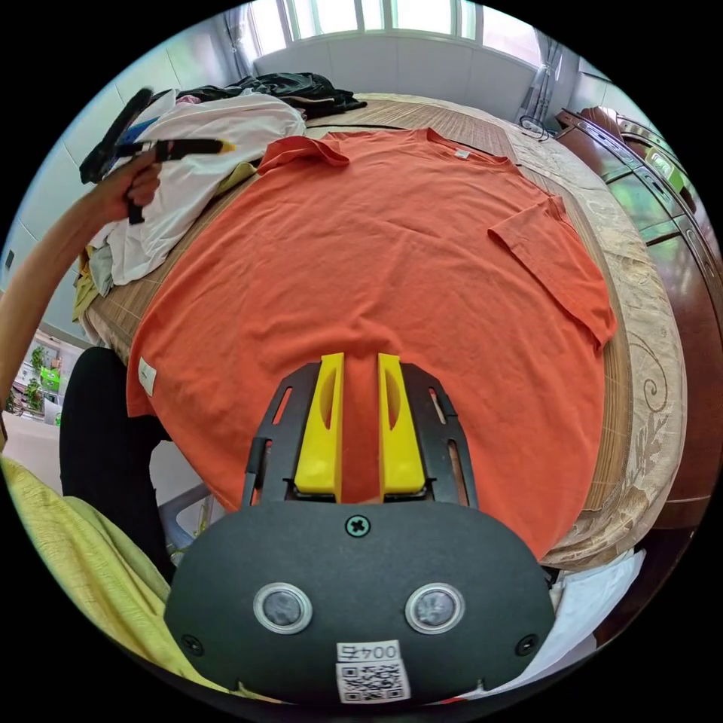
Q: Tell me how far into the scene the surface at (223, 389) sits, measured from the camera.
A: 18.9 cm
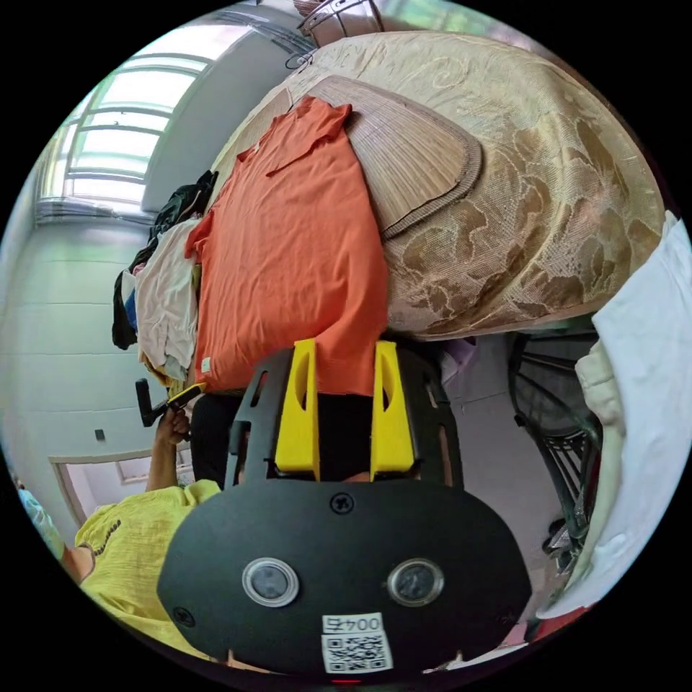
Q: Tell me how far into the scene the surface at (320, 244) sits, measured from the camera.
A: 23.1 cm
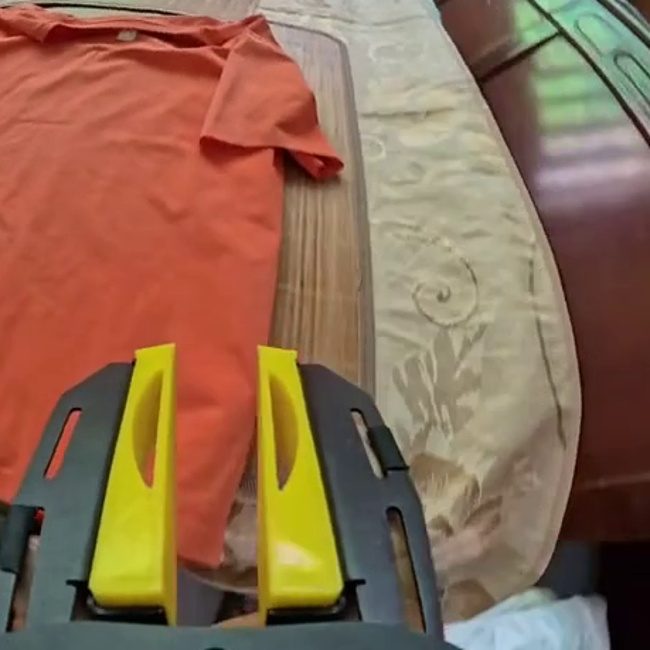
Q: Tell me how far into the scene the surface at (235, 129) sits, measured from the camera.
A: 46.2 cm
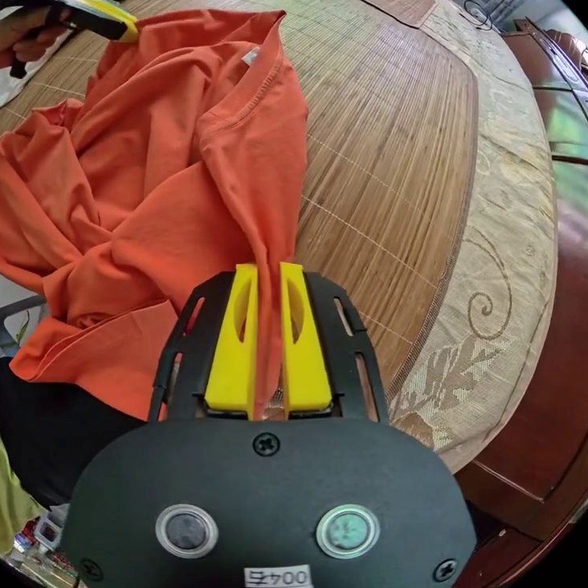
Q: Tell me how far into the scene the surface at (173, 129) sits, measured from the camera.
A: 15.8 cm
